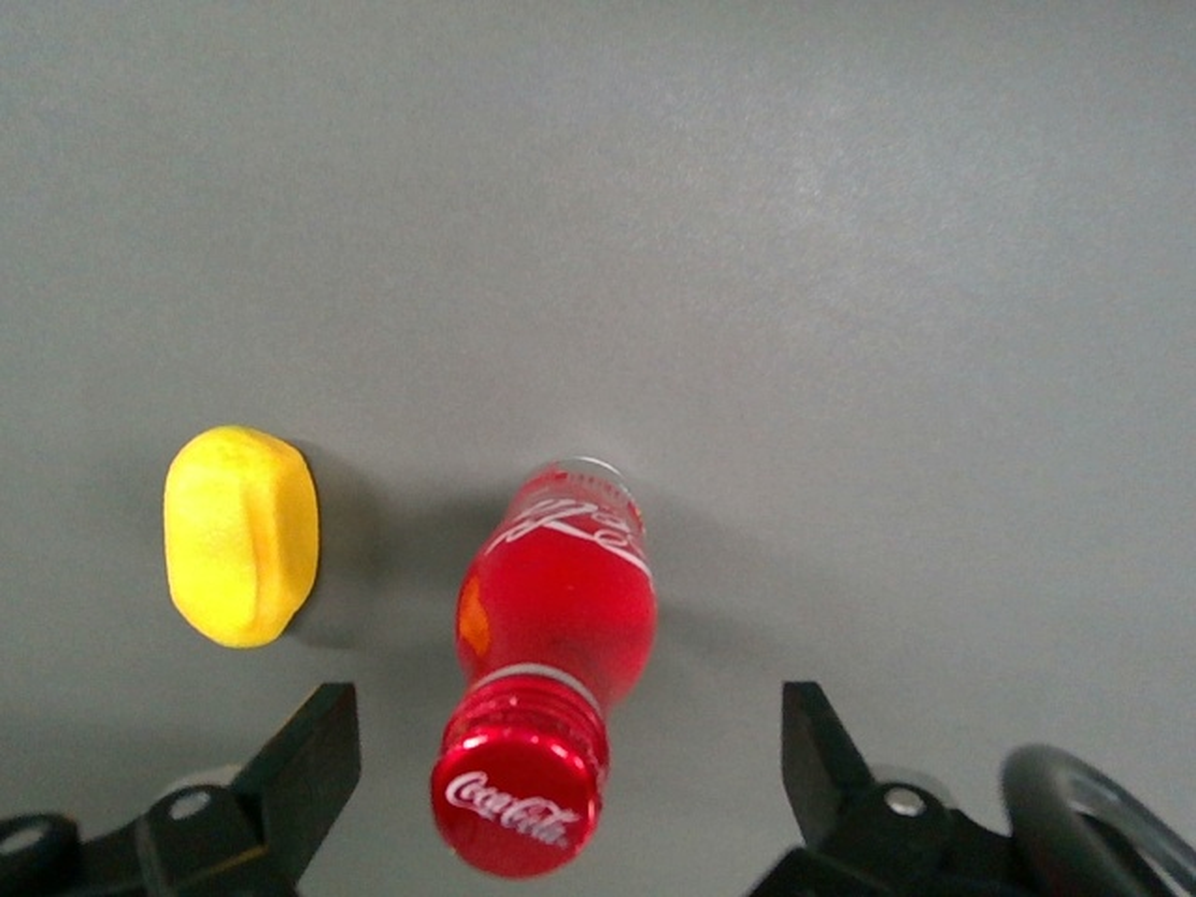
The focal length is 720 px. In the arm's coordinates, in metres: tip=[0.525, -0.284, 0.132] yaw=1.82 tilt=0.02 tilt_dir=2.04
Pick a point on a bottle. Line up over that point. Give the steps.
Bottle: pixel (557, 598)
Spot straight below the gripper: (561, 696)
Gap right in the image ≈ 0.000 m
Gap up in the image ≈ 0.024 m
Image right, in the arm's axes = (cos(yaw), sin(yaw)) = (cos(1.82), sin(1.82)) = (-0.247, 0.969)
Image up, in the arm's axes = (-sin(yaw), cos(yaw)) = (-0.969, -0.247)
Move = gap right · image right + gap up · image up = 0.000 · (-0.247, 0.969) + 0.024 · (-0.969, -0.247) = (-0.023, -0.006) m
New position = tip + move = (0.525, -0.284) + (-0.023, -0.006) = (0.502, -0.290) m
Distance to move = √((-0.023)² + (-0.006)²) = 0.024 m
Lined up already (within 0.02 m)? 0.024 ≥ 0.02, so no
